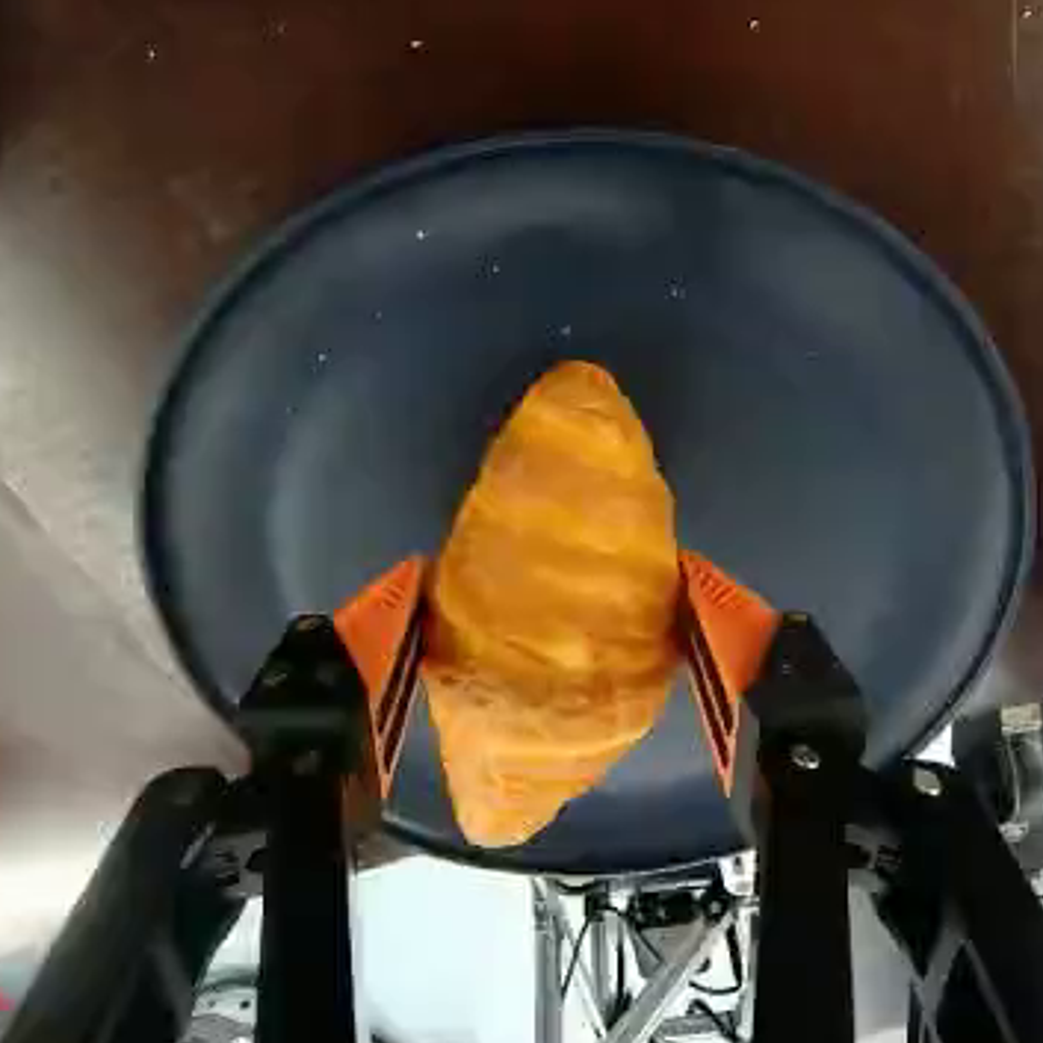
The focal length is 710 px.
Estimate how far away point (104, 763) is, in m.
0.270
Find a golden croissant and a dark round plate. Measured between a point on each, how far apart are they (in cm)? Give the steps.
Golden croissant: at (559, 562), depth ≈ 16.1 cm
Dark round plate: at (822, 391), depth ≈ 18.2 cm
Gap across the image ≈ 7.9 cm
Depth gap = 18.2 − 16.1 = 2.1 cm
Distance = √(gap across the image² + depth gap²) = √(7.9² + 2.1²) = 8.2 cm
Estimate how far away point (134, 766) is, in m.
0.271
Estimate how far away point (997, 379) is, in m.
0.175
